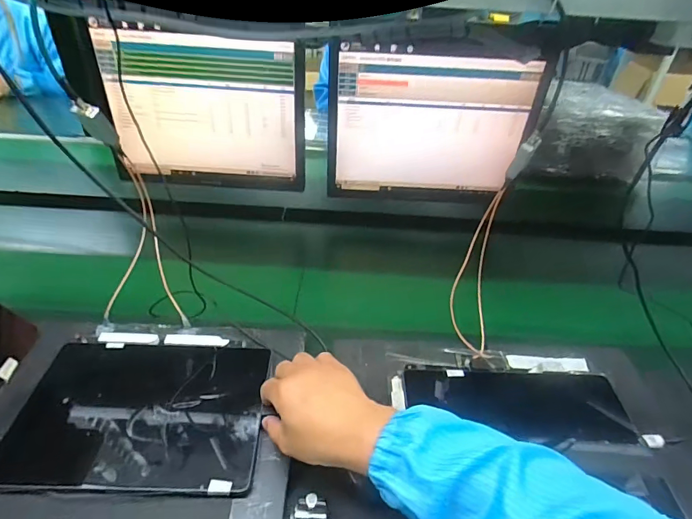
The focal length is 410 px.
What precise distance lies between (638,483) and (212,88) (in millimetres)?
818

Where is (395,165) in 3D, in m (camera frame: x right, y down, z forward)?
(0.097, -0.185, 0.816)

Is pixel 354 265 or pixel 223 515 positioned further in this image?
pixel 354 265

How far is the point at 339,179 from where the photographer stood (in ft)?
2.683

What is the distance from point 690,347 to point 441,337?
0.331 meters

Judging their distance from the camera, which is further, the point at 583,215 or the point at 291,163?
the point at 583,215

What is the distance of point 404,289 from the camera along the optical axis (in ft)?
2.432

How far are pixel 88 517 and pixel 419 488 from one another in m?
0.301

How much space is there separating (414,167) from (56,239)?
1010mm

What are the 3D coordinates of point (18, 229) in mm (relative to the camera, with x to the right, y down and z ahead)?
(-859, -80, 1081)

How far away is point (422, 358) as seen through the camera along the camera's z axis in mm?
538

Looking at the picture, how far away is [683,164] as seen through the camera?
1.853 meters

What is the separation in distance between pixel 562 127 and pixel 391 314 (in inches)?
27.44

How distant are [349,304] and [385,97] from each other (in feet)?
1.193

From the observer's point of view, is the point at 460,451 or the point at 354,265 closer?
the point at 460,451

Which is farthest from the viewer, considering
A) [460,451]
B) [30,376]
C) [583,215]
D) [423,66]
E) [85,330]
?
[583,215]

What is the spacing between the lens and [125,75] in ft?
2.326

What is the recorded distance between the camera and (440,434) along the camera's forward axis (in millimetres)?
330

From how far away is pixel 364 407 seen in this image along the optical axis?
372 mm

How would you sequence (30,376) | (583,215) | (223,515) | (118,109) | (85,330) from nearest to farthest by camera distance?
1. (223,515)
2. (30,376)
3. (85,330)
4. (118,109)
5. (583,215)

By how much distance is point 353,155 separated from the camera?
31.35 inches

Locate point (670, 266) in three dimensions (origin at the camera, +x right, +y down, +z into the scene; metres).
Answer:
(0.812, 0.018, 1.030)

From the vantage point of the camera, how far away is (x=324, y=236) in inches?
36.42
